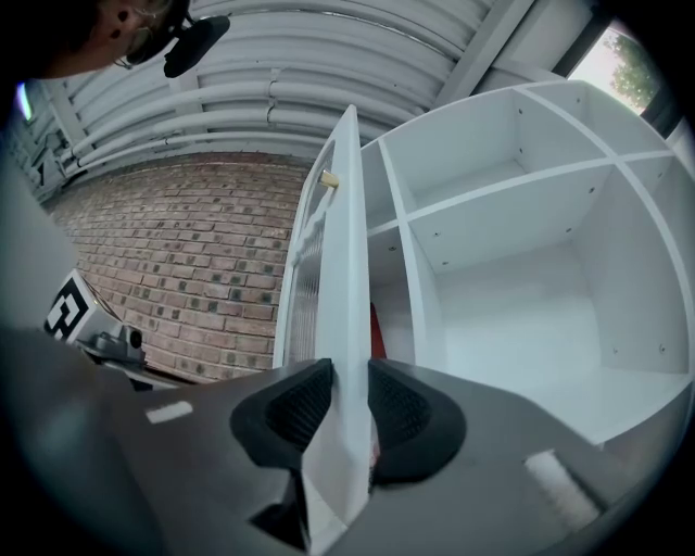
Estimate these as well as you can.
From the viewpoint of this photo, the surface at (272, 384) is 0.06 m away.
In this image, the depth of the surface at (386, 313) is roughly 0.46 m.
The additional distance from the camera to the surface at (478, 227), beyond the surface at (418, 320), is 0.04 m.
